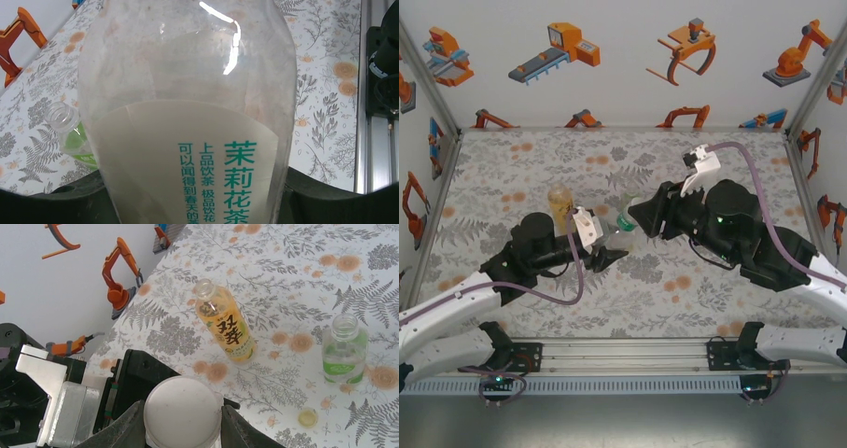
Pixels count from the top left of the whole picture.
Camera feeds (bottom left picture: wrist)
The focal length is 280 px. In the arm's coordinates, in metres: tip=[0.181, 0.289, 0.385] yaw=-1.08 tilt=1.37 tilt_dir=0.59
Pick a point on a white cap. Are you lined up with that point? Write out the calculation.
White cap: pixel (180, 409)
Going straight down, the gripper lands at: (183, 409)
Gap right in the picture ≈ 0.003 m
Gap up in the picture ≈ -0.004 m
Picture right, in the arm's axes = (cos(yaw), sin(yaw)) = (cos(-1.08), sin(-1.08)) = (0.471, -0.882)
Picture up, in the arm's axes = (-sin(yaw), cos(yaw)) = (0.882, 0.471)
Move = gap right × picture right + gap up × picture up = 0.003 × (0.471, -0.882) + (-0.004) × (0.882, 0.471) = (-0.002, -0.005) m
New position = tip + move = (0.181, 0.289) + (-0.002, -0.005) = (0.179, 0.284) m
Distance to move = √((-0.002)² + (-0.005)²) = 0.005 m
Lined up (within 0.02 m)? 0.005 < 0.02, so yes
